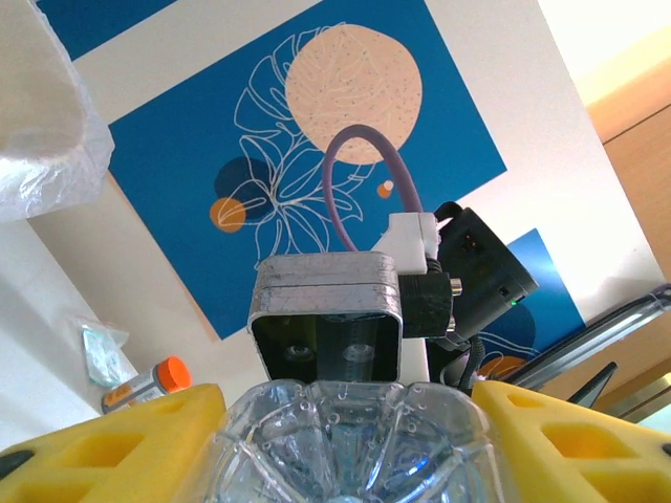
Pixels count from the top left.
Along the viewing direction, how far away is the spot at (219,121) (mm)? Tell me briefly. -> From the lens, the spot at (219,121) is about 699 millimetres away.
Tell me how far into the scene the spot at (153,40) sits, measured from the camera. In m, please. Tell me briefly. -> Relative to the camera, the spot at (153,40) sits at a depth of 0.670 metres.
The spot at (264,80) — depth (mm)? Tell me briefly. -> Along the camera's viewing axis, the spot at (264,80) is 697 millimetres out.
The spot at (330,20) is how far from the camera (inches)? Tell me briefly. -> The estimated depth of the spot at (330,20) from the camera is 27.3 inches.
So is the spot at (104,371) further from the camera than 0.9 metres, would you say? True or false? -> false
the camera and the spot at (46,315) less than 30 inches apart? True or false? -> true
